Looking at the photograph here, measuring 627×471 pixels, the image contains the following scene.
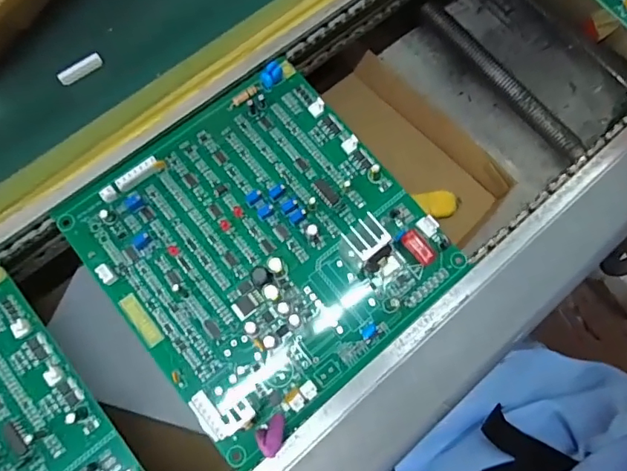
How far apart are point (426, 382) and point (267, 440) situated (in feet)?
0.293

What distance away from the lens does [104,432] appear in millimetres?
275

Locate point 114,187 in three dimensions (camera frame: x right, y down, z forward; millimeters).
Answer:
(-121, -29, 304)

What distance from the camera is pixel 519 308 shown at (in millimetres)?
276

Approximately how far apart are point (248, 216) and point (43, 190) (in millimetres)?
124

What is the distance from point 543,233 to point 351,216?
0.380 feet

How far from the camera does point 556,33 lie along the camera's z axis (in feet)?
1.478

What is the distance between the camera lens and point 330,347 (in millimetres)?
284

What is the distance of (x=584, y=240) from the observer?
28.1 centimetres

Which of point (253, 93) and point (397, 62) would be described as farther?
point (397, 62)

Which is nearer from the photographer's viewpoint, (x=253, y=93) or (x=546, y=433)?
(x=253, y=93)

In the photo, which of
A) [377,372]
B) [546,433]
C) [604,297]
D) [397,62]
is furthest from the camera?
[604,297]

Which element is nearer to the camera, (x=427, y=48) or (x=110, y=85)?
(x=110, y=85)

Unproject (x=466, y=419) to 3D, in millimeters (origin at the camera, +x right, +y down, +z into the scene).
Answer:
(133, 159, 424)

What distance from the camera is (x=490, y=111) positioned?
0.439 m

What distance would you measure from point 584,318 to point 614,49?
38.4 centimetres

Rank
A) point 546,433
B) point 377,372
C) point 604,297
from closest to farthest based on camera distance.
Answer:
point 377,372 < point 546,433 < point 604,297

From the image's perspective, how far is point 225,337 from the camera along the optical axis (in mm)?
287

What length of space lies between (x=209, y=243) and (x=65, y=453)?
13.4 cm

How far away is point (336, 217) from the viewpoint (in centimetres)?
30.3

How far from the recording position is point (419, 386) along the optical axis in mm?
267

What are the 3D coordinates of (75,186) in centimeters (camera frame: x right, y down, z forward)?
(-14.6, -3.0, 30.9)

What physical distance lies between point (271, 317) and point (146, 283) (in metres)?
0.076
